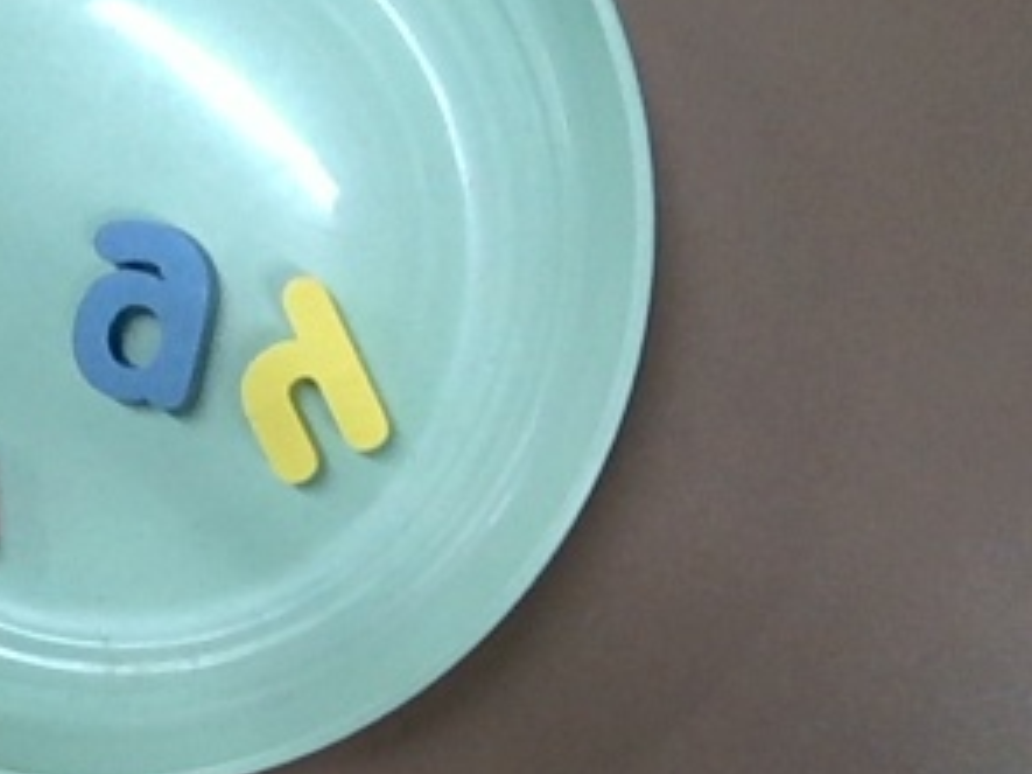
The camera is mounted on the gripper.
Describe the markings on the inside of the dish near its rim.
Faint curved ridges run around it, following the line of the rim.
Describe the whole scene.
A shiny pale green round dish, partly out of frame, sits on a plain brown surface. Inside it lie a blue letter shaped like an "a" and a yellow piece that looks like a mirrored "h".
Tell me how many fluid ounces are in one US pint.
One US pint is 16 US fluid ounces.
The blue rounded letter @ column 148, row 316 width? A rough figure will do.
25 mm
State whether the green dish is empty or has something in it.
It has something in it.
